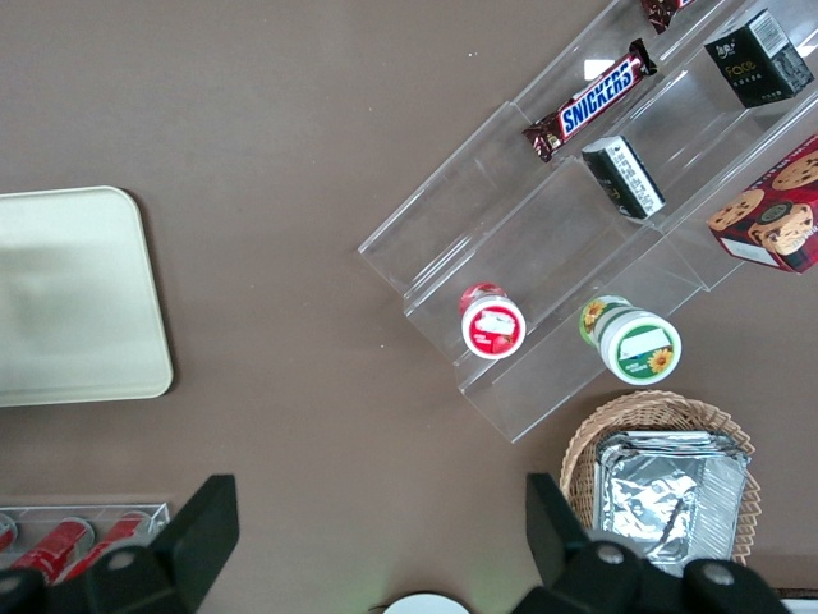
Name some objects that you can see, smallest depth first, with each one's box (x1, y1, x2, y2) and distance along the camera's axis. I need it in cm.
white cup with sunflower: [579, 295, 681, 385], 35.7 cm
red and white cup: [460, 283, 527, 359], 38.6 cm
small black box: [582, 136, 665, 219], 41.5 cm
chocolate bar: [523, 40, 656, 161], 48.4 cm
clear plastic display rack: [359, 0, 818, 441], 56.7 cm
wicker basket: [560, 391, 760, 564], 60.0 cm

